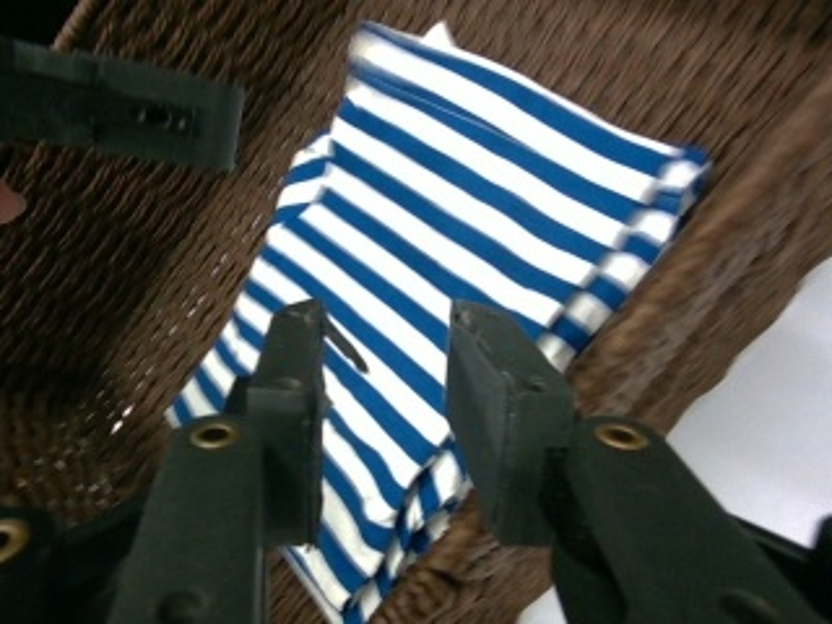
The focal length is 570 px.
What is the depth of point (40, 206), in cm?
27.0
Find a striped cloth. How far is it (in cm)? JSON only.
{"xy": [469, 193], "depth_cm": 21.8}
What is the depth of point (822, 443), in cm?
16.5
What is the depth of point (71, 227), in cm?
28.6
